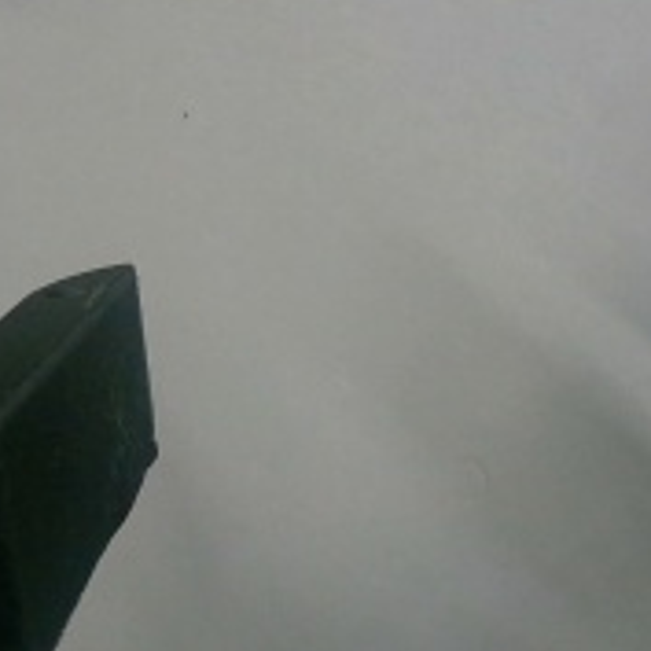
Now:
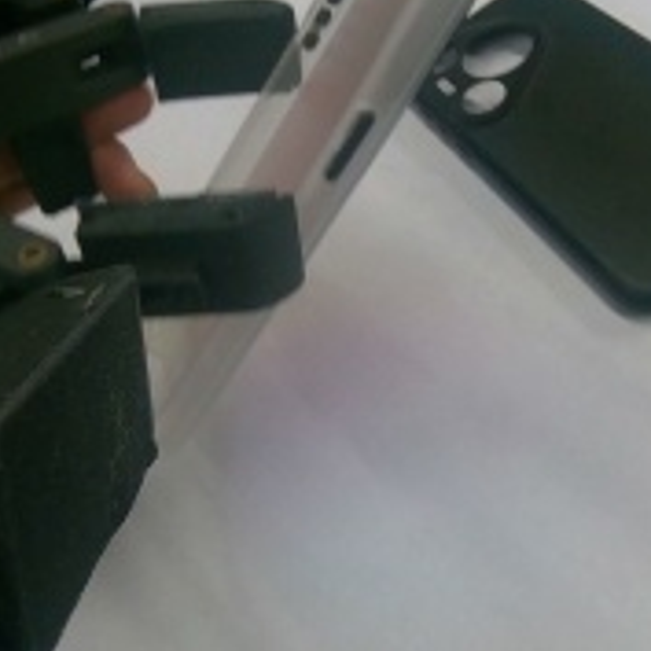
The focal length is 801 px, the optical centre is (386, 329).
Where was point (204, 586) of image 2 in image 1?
out of view
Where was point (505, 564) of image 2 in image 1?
[270, 10]
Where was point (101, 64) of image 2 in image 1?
out of view
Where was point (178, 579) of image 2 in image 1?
out of view
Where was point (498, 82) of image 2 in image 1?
out of view
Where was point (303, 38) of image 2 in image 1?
out of view
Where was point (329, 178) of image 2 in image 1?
out of view
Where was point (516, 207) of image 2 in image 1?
out of view
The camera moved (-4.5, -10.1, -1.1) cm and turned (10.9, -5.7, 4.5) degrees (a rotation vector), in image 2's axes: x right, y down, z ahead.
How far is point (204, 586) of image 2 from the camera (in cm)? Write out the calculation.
Match in image 1: out of view, so can't triangulate
Depth ≈ 24.9 cm
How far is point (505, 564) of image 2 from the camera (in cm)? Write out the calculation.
Match in image 1: (270, 10)
Lens distortion: small
Without the rotation = (270, 10) rotated by (-10.9, 5.7, -4.5) degrees = (337, 184)
Shift in y = 184 - 564 = -380 px
Pixels from centre = 184 - 329 = -145 px
Depth = (focal length * move down - pixels from centre * move ahead) / shift = (801 * (-10.1) - (-145) * (-1.1)) / (-380) = (-8090.1 - 159.5) / (-380) = -8249.6 / (-380) = 21.7 cm
